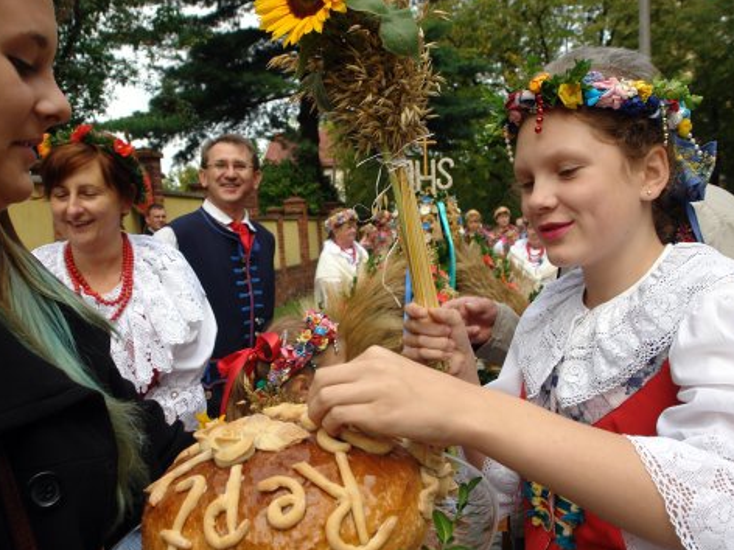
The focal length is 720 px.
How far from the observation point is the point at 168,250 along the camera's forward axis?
381 centimetres

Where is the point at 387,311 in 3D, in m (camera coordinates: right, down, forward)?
(0.10, 0.18, 3.51)

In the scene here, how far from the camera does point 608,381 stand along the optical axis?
5.29ft

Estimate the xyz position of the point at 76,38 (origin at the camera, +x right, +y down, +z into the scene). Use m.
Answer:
(-5.07, -4.14, 12.53)

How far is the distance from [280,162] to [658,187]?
2085cm

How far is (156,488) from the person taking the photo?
139 centimetres

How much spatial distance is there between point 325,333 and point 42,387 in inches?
91.0

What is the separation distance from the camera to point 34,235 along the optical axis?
7.84 metres

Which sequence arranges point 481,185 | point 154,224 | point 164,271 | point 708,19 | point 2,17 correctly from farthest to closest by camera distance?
point 481,185, point 708,19, point 154,224, point 164,271, point 2,17

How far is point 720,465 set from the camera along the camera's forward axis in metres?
1.31

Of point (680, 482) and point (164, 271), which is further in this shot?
point (164, 271)

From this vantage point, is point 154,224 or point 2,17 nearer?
point 2,17

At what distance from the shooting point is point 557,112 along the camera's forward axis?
1692mm

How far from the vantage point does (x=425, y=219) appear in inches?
139

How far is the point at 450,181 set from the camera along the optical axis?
410cm

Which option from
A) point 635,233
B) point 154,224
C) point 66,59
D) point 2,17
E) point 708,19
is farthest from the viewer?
point 708,19

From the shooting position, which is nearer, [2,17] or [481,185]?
[2,17]

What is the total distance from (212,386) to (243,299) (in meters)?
1.33

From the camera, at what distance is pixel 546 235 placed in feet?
5.41

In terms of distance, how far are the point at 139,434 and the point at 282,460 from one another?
1.51 feet

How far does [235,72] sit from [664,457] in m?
19.1

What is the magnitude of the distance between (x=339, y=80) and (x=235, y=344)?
11.9 feet

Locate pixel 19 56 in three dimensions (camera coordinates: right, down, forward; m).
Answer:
(-0.57, -0.36, 1.17)
